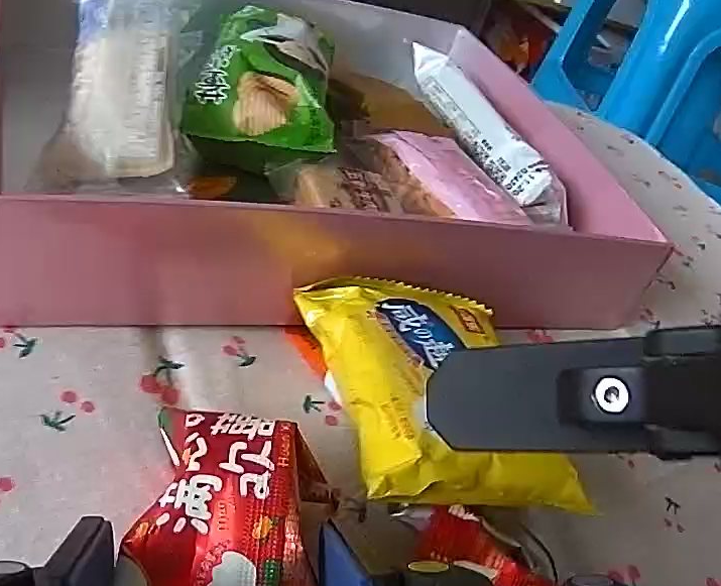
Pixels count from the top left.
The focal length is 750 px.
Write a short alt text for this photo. A robot gripper reaches over wrapped snacks on a cherry-patterned tablecloth beside a pink box.
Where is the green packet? The green packet is in the pink box.
Distance from camera to the point at 123,419: does it exceed 30 centimetres? no
how far away is the point at 47,335 from the camera in this shot
(in centimetres) 19.9 centimetres or so.
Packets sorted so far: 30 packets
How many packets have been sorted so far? So far, 30 packets have been sorted.
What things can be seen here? Snack packets, a pink box, a patterned tablecloth, blue plastic furniture, gripper parts
